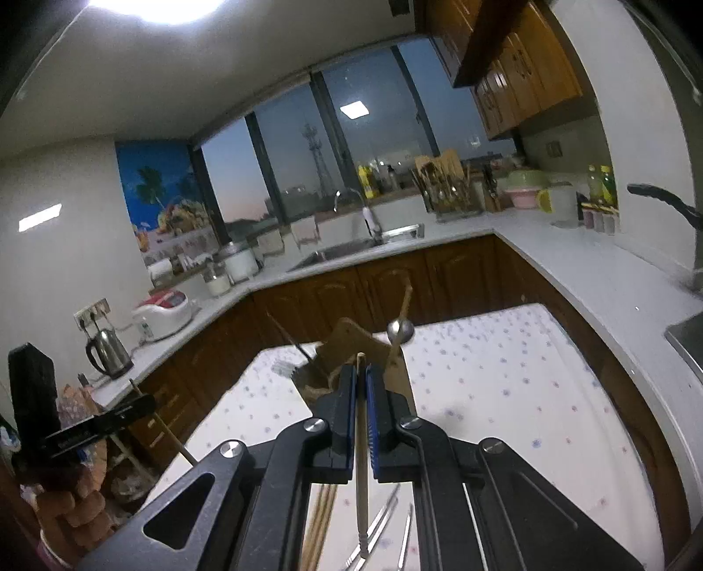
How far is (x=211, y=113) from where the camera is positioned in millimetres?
1622

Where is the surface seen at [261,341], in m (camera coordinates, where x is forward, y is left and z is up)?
(1.625, 0.607, -0.252)

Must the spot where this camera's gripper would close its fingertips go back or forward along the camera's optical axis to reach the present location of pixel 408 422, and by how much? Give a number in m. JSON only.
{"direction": "back", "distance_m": 0.053}

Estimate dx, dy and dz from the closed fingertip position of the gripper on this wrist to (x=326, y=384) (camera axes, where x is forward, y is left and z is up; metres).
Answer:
(0.256, 0.047, -0.086)

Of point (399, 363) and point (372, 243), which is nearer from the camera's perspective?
point (399, 363)

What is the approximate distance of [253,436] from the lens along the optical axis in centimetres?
44.3

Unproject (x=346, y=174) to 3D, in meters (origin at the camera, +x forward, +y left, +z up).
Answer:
(1.862, 0.085, 0.949)

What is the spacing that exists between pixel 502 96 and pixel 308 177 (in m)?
1.516

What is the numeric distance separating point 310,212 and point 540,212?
1632 millimetres

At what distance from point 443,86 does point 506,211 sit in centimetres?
102.2

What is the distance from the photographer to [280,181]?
6.573 ft

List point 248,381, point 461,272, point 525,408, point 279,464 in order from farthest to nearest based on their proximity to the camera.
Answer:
1. point 461,272
2. point 248,381
3. point 525,408
4. point 279,464

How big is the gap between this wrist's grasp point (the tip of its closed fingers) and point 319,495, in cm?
29.0

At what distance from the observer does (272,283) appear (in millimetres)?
1537

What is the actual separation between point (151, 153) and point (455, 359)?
99.28 inches

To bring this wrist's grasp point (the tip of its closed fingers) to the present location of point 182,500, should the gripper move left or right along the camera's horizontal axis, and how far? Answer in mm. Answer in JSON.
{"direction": "left", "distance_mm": 44}

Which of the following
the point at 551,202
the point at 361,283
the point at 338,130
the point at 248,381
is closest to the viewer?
the point at 248,381

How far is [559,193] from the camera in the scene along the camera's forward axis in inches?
30.09

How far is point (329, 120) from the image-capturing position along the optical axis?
171.6 cm

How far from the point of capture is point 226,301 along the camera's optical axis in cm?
143.1

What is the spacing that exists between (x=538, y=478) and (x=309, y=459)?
63mm

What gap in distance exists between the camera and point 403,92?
1.513m

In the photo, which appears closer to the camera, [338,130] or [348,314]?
[348,314]

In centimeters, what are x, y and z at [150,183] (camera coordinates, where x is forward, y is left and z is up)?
(152.1, 163.4, 93.5)

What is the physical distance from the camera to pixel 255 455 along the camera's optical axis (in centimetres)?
6.6

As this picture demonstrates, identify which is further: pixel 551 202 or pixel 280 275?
pixel 280 275

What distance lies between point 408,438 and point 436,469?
17 mm
